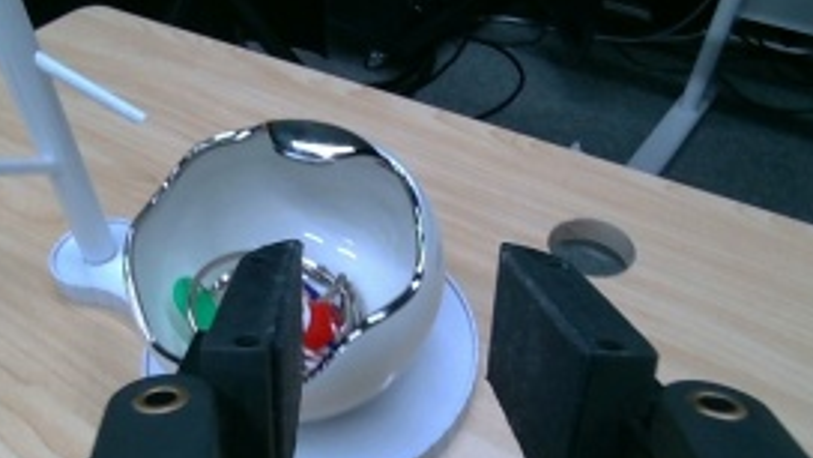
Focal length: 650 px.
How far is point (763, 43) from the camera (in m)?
1.76
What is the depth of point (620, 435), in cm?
7.5
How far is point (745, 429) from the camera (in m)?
0.06
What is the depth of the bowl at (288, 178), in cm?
28.6
